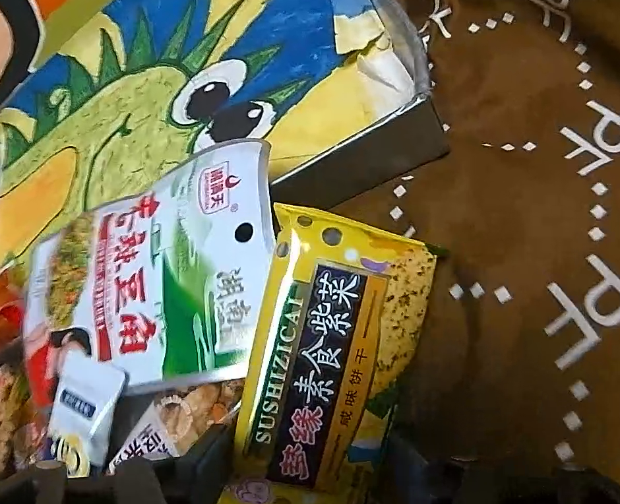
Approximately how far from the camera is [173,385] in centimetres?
16.5

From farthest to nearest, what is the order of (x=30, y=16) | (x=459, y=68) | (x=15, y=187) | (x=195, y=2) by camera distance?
(x=30, y=16)
(x=15, y=187)
(x=195, y=2)
(x=459, y=68)

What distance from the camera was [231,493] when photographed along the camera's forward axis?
0.13 meters

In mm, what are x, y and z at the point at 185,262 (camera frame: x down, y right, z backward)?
(3, -45, -177)

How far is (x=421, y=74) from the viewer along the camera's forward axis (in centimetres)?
16.9

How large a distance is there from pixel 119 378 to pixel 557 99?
20.5cm

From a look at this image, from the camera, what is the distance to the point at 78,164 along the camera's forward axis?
0.33 metres

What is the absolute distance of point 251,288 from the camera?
0.16 m

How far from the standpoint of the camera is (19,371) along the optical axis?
245 millimetres

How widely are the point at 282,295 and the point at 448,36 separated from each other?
159mm

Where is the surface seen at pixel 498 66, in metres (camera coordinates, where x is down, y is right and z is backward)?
(-0.083, 0.081, -0.195)

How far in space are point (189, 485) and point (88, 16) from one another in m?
0.45

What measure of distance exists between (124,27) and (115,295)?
0.26 meters

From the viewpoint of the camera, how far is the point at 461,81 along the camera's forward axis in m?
0.20

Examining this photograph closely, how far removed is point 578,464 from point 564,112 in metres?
0.13

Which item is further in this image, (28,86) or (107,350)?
(28,86)

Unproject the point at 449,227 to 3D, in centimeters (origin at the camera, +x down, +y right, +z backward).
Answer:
(-0.9, 4.9, -17.0)

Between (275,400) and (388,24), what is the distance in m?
0.18

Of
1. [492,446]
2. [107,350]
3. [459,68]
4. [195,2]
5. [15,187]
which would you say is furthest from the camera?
[15,187]

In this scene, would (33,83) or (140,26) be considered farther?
(33,83)

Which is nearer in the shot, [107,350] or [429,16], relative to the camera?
[107,350]

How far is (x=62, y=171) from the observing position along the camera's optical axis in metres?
0.34

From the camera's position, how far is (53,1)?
412 mm
